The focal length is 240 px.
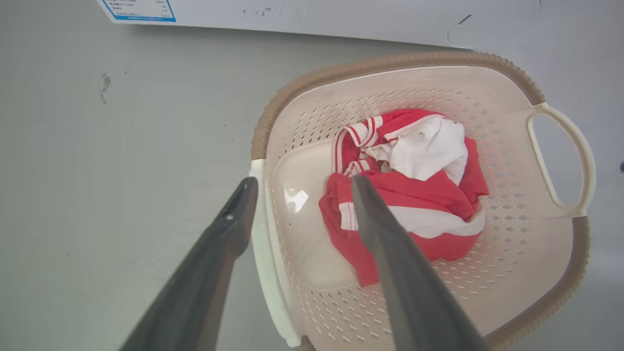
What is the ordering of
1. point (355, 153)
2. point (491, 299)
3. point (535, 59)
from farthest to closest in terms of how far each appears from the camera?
point (535, 59) > point (355, 153) > point (491, 299)

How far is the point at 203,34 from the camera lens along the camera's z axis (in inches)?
13.67

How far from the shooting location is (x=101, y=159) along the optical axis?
0.298m

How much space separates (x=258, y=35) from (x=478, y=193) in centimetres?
37.5

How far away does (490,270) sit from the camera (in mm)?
261

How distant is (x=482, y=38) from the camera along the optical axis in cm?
36.6

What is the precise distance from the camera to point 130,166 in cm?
30.2

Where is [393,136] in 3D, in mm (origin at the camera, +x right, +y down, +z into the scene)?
(99, -38, 285)

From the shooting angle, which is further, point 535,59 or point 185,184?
point 535,59

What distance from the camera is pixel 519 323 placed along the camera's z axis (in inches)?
7.31

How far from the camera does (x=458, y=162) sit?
0.265 metres

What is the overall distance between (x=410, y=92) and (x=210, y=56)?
28.0 centimetres

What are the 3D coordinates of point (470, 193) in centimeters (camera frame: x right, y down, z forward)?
(19.0, 3.0, 28.0)

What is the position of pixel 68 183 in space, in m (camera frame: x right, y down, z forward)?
(-0.303, 0.018, 0.286)

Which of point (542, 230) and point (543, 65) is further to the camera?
point (543, 65)

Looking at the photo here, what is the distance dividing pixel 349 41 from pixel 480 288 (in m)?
0.376

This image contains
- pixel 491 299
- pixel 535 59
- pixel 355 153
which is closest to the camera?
pixel 491 299

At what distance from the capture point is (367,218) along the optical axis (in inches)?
3.03

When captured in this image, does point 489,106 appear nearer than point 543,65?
Yes

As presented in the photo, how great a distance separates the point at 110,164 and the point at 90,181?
30 millimetres

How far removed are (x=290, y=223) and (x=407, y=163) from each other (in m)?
0.162

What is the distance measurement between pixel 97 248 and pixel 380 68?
0.378 meters

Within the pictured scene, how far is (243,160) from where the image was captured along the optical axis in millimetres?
326
